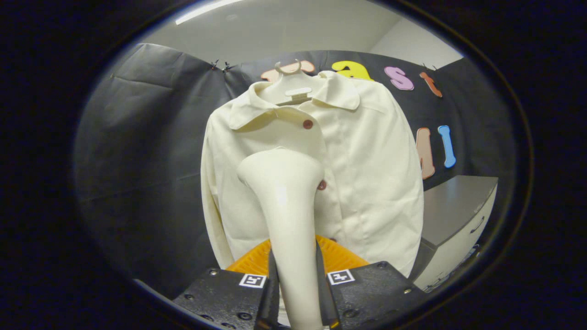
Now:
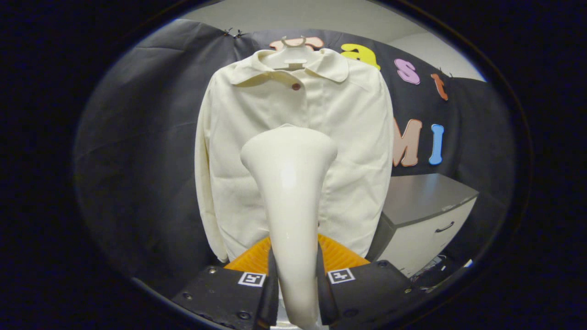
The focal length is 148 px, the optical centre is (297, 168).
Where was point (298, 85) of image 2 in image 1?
[309, 121]
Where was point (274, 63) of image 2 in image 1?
[275, 98]
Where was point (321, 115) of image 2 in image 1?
[344, 155]
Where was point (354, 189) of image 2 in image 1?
[393, 228]
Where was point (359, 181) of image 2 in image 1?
[397, 218]
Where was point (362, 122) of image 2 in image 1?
[389, 152]
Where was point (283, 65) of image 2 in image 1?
[285, 98]
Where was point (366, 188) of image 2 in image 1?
[405, 223]
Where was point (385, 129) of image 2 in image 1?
[412, 155]
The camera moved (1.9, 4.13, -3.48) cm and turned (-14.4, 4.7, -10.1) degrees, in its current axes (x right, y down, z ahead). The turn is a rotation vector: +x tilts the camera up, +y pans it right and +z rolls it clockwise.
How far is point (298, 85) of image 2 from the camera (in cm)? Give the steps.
Match in image 1: (309, 121)
Lens distortion: too large to triangulate
Depth ~ 21.8 cm
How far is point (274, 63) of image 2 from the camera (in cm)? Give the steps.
Match in image 1: (275, 98)
Lens distortion: too large to triangulate
Depth ~ 22.3 cm
